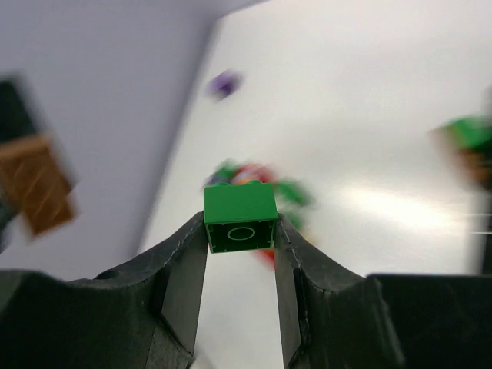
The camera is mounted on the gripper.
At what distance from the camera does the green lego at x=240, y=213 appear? About 13.5 centimeters
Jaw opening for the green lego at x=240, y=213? About 3.3 centimeters
